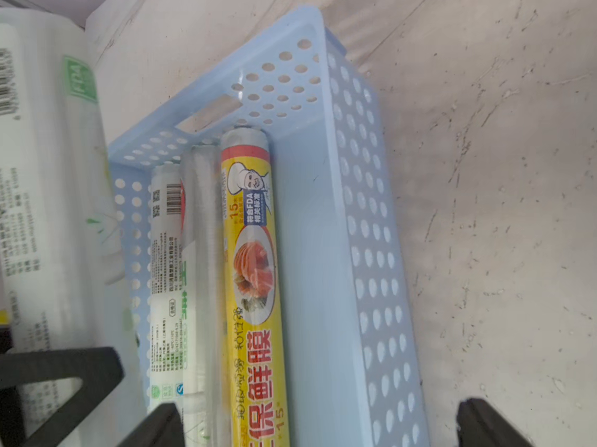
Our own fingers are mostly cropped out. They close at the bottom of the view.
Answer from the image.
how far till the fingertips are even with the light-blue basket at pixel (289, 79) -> 191 mm
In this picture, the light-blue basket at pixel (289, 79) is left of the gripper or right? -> left
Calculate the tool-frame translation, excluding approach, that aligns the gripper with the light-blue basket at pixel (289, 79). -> 21 mm to the left, 59 mm up
